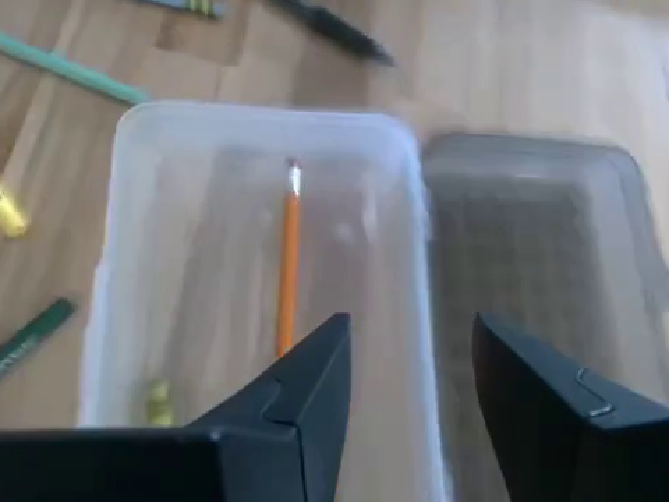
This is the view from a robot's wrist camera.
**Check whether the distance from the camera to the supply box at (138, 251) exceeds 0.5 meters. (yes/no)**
no

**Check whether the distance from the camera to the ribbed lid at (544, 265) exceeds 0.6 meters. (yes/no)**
no

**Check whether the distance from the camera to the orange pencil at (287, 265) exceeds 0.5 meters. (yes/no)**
no

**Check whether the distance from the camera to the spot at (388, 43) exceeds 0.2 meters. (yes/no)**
yes

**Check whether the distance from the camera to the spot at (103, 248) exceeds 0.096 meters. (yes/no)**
yes

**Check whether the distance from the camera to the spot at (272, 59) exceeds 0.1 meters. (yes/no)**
yes

